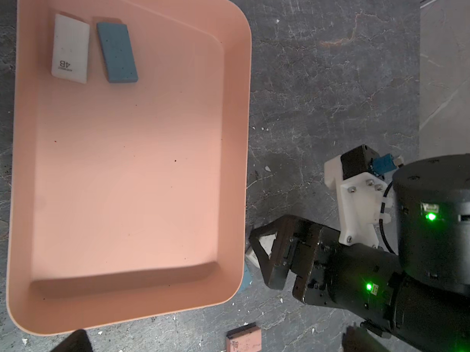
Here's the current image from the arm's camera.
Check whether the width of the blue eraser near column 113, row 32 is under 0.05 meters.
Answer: Yes
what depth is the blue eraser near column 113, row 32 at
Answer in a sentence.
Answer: The camera is separated from the blue eraser near column 113, row 32 by 0.219 meters.
